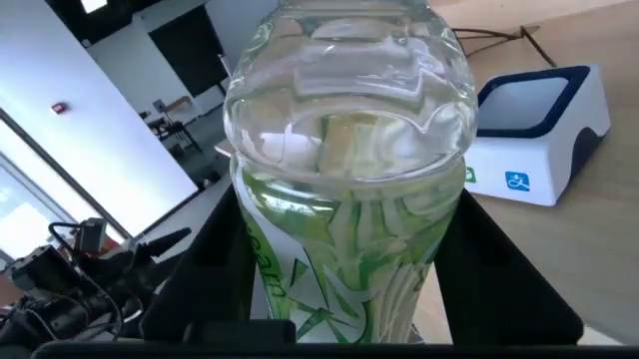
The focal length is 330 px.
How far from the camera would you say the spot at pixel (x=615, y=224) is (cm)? Maybe 24.7 cm.
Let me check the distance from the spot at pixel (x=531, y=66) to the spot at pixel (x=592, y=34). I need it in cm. Approximately 8.7 cm.
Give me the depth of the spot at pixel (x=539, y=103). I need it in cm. Approximately 28.1 cm.
